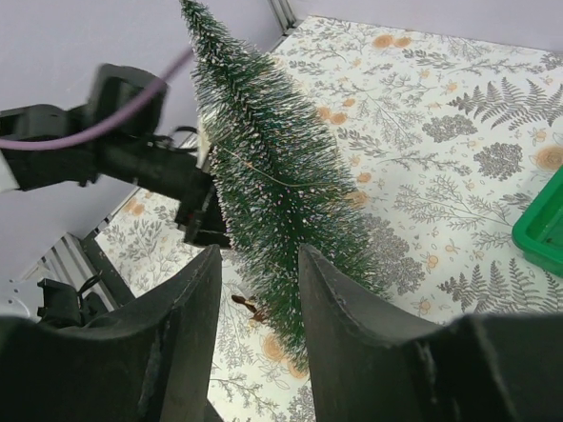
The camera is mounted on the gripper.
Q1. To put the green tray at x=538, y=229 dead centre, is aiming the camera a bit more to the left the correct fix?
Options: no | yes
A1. no

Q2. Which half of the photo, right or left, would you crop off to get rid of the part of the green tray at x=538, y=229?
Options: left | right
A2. right

